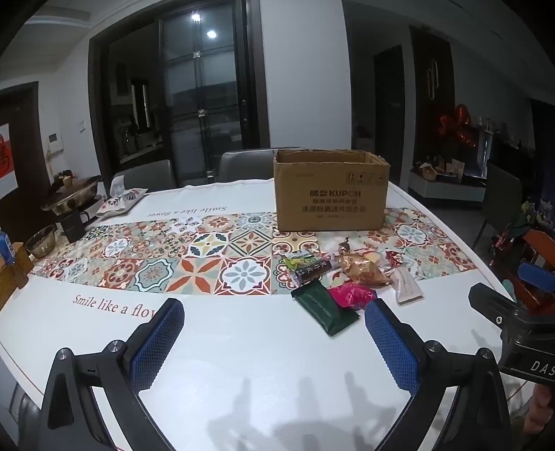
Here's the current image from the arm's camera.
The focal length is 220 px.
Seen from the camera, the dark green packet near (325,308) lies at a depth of 0.271 meters.
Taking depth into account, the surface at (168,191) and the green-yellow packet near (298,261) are 0.700 meters apart.
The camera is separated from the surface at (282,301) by 0.302 meters.
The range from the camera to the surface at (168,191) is 0.822 meters.
